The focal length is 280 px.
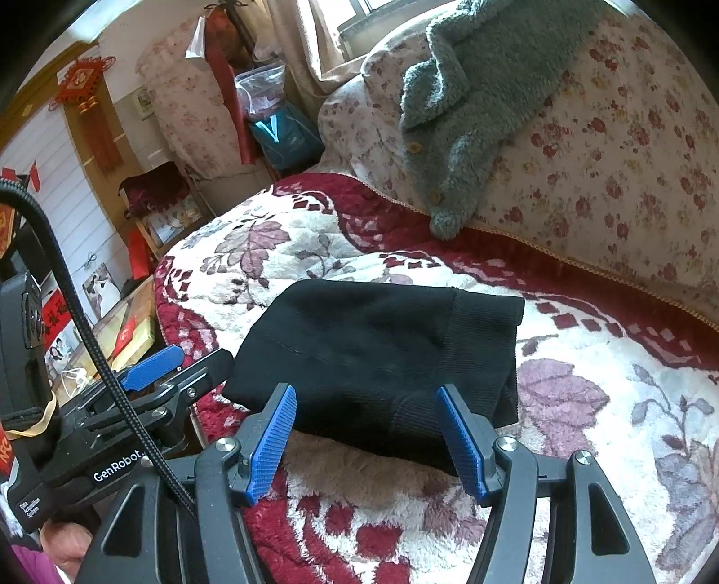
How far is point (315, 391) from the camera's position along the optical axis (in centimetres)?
17.8

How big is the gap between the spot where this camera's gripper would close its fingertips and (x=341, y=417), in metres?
0.045

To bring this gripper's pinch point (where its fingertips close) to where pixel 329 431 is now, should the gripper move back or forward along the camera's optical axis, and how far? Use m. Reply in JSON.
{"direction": "forward", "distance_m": 0.045}

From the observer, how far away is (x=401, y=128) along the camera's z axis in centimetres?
45.3

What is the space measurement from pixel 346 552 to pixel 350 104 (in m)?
0.860

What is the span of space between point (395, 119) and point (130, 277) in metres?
1.764

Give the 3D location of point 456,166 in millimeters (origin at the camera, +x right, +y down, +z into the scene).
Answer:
(146, -233, 363)

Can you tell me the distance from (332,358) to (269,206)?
1.557 feet

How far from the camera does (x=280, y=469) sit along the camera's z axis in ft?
0.671

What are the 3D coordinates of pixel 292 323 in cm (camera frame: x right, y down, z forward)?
(-6.6, 0.5, 25.6)

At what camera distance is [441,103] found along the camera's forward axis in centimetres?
35.4

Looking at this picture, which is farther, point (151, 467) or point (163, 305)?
point (163, 305)

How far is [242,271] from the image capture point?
44.1 cm

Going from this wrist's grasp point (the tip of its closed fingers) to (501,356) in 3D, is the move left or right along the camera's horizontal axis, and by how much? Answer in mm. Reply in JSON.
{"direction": "right", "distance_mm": 85}

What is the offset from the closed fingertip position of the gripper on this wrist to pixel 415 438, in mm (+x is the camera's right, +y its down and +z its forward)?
(28, 28, 8)

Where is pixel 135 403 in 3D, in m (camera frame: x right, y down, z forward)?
(-0.108, 0.041, 0.094)

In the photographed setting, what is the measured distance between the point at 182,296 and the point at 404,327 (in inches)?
16.18

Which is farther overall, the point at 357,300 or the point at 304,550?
the point at 357,300

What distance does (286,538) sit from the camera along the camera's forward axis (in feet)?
0.524

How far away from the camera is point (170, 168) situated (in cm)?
99.5

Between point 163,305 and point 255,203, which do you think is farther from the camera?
point 255,203

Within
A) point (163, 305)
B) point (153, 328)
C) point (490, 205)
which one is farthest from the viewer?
point (153, 328)

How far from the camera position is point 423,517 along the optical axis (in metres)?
0.145

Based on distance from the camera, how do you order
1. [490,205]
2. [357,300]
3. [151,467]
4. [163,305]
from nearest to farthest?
[151,467] → [357,300] → [490,205] → [163,305]

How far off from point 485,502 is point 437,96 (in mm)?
531

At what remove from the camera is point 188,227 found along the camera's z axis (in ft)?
3.784

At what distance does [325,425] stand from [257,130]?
96.2 cm
